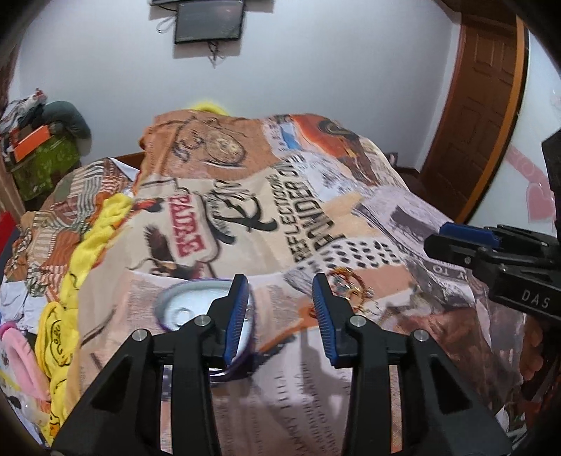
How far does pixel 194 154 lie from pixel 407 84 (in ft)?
6.114

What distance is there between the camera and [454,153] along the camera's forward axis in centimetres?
145.1

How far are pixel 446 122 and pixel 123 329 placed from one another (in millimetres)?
2449

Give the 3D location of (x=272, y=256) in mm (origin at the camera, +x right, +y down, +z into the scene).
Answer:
(-12, 40, 277)

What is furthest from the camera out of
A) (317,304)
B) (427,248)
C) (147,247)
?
(147,247)

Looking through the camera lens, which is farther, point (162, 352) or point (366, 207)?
point (366, 207)

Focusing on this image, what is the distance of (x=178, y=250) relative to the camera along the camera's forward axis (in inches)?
10.32

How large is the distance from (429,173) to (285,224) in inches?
86.78

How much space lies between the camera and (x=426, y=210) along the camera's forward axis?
1.244 ft

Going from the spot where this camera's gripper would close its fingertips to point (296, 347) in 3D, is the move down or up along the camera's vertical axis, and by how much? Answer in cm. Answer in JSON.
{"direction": "down", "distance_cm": 6.5}

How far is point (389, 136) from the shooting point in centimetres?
167.9

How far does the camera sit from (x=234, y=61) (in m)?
1.030

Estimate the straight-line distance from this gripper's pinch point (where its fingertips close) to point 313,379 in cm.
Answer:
8.6

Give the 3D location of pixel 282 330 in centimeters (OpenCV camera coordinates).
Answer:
(0.1, 9.5, 18.1)

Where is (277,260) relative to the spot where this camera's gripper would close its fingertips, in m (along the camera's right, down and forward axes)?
(-0.005, 0.009, 0.144)

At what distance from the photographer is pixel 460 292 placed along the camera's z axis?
195mm

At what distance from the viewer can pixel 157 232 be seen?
0.263 meters

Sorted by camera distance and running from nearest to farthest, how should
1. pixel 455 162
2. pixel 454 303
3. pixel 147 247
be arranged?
pixel 454 303 < pixel 147 247 < pixel 455 162

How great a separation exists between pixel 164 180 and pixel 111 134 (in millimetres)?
1231

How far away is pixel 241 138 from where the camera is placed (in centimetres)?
64.4

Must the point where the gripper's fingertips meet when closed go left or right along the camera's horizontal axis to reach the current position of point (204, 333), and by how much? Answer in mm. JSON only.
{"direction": "left", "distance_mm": 29}

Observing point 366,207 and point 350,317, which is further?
point 366,207

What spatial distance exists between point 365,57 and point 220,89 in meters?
1.077

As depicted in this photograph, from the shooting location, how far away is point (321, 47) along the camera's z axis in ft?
3.454

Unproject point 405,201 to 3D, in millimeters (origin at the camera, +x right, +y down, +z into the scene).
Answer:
(265, -54, 404)

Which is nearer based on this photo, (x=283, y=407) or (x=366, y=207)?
(x=283, y=407)

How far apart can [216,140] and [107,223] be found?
1.216 ft
